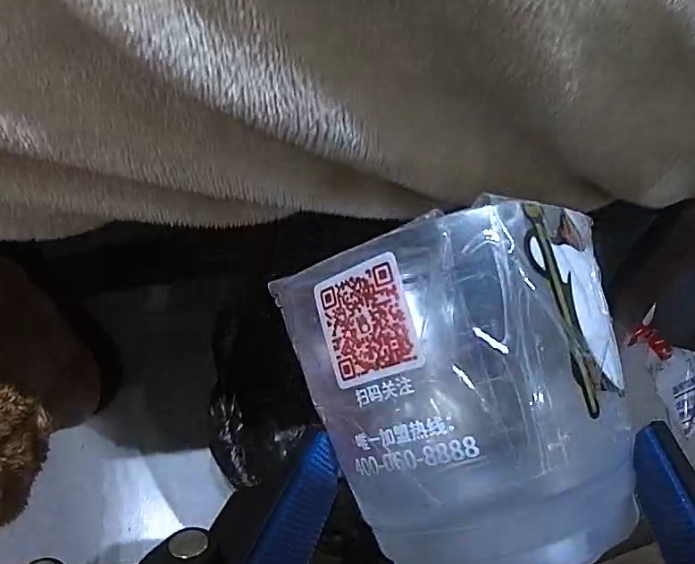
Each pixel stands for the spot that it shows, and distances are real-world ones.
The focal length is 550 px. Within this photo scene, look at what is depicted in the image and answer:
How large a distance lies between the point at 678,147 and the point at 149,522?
48.5cm

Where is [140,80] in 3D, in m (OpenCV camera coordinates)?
(-0.045, -0.041, 0.104)

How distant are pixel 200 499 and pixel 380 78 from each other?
17.00 inches

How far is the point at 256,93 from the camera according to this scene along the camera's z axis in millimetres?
116

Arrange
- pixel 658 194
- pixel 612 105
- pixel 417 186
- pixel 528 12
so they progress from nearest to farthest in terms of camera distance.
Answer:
pixel 528 12
pixel 612 105
pixel 417 186
pixel 658 194

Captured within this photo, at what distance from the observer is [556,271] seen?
8.9 cm

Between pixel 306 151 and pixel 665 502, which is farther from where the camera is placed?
pixel 306 151

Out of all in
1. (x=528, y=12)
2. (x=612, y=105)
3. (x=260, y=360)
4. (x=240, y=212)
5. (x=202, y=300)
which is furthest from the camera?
(x=202, y=300)

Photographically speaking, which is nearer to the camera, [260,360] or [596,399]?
[596,399]

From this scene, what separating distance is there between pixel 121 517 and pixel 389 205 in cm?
40.5

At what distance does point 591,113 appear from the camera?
14.4 cm

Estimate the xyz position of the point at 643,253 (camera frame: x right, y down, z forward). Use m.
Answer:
(0.284, -0.029, 0.479)

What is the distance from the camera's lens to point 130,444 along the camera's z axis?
0.455 meters

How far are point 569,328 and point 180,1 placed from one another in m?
0.092

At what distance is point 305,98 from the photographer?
0.399 ft

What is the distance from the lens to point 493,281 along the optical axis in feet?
0.286

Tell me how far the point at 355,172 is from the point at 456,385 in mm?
97

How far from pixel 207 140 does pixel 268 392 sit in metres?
0.242

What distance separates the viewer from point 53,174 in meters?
0.132

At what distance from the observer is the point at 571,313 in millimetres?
88

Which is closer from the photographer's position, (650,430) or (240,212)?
(650,430)

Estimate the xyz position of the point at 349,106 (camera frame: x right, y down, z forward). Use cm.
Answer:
(-0.1, -4.2, 12.9)

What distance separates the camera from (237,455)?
318 mm
